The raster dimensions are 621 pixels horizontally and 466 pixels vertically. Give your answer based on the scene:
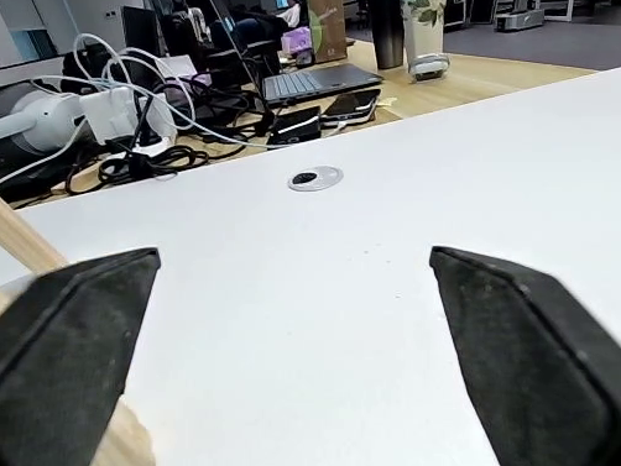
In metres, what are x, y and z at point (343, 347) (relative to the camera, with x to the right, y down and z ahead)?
(0.016, 0.058, 0.188)

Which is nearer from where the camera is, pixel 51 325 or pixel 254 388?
pixel 51 325

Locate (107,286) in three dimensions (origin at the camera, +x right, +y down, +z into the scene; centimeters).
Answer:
(-4.0, 1.1, 7.3)

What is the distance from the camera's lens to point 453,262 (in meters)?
0.089

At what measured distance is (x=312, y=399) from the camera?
0.167 meters

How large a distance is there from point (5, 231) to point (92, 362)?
18.3 centimetres

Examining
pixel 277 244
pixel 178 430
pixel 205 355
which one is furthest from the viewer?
pixel 277 244

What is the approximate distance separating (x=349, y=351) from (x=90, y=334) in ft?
0.454

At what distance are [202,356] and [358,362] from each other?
82 mm

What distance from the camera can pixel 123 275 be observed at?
0.260 feet

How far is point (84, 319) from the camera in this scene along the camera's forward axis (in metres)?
0.065

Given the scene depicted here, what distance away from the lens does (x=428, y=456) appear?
0.139 m

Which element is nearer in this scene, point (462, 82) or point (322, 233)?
point (322, 233)

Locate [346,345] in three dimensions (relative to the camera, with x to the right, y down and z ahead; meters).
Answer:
(0.018, 0.057, 0.189)

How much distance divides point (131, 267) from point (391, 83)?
70.1cm

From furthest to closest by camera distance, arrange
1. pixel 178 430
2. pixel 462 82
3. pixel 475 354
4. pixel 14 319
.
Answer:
pixel 462 82, pixel 178 430, pixel 475 354, pixel 14 319

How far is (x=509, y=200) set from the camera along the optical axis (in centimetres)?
27.7

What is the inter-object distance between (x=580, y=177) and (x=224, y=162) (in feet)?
1.172

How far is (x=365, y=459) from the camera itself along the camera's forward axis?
14.2 centimetres

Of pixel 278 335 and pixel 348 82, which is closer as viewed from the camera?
pixel 278 335

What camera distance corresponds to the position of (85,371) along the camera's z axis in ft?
0.214

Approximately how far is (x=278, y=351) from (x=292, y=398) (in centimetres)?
2.8

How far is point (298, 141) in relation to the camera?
1.709 ft
